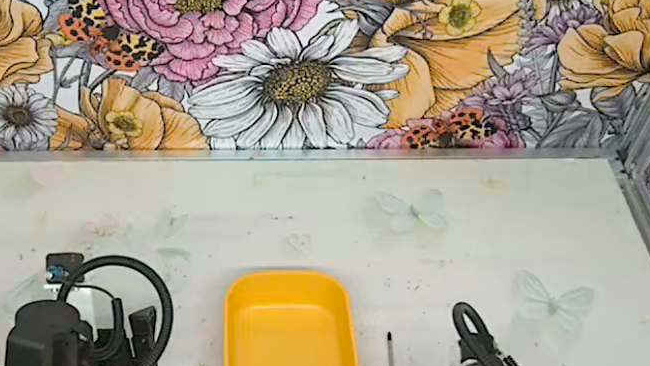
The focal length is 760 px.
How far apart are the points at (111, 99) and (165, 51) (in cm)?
13.2
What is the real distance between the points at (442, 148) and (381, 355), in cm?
43.5
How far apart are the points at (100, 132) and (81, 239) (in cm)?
21.2
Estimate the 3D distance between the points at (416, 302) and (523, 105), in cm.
39.1
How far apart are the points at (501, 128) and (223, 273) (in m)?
0.53
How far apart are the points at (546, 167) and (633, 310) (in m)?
0.29
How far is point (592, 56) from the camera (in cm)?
114.2
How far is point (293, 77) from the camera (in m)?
1.17
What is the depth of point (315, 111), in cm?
121.9
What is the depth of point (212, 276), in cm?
109.2
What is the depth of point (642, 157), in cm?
126.1
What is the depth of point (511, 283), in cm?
107.8
